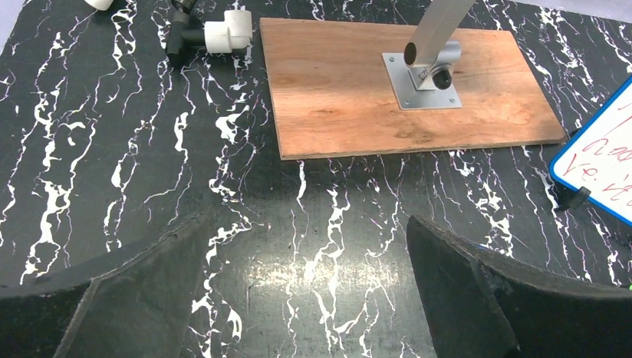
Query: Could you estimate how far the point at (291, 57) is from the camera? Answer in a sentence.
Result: I'd estimate 17.6 in.
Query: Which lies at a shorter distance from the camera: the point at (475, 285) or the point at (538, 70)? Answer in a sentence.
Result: I'd say the point at (475, 285).
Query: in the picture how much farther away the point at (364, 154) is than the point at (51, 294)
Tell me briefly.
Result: About 14.1 in.
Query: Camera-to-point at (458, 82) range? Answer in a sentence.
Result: It's about 19.7 in away.
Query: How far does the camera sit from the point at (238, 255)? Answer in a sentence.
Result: The depth is 13.3 in.
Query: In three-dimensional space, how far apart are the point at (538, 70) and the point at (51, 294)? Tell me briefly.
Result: About 27.9 in apart.
